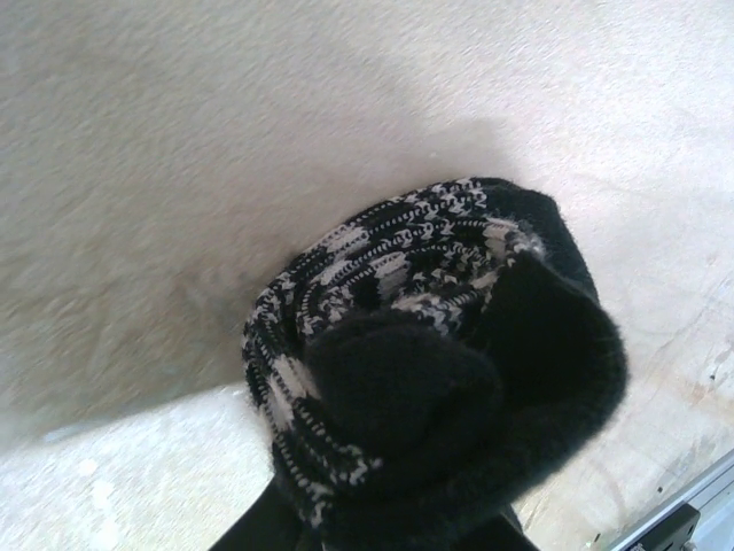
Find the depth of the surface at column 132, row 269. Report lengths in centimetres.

8.4 centimetres

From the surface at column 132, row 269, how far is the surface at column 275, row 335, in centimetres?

3.0 centimetres

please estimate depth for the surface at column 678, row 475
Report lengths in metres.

0.313 metres

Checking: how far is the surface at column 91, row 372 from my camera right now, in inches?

3.4 inches

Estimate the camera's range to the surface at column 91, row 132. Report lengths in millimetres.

73 millimetres

